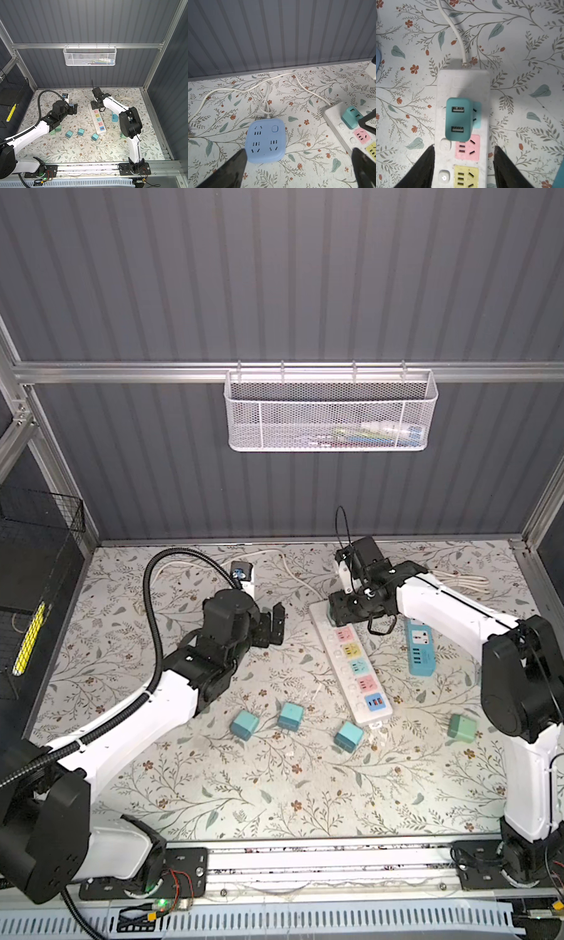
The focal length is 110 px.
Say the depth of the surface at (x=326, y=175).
Approximately 0.238 m.

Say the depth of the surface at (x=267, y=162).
Approximately 0.272 m.

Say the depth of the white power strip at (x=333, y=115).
Approximately 0.288 m.

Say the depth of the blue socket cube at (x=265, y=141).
Approximately 0.273 m.

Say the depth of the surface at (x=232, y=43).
Approximately 0.424 m.

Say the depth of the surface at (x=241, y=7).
Approximately 0.343 m.

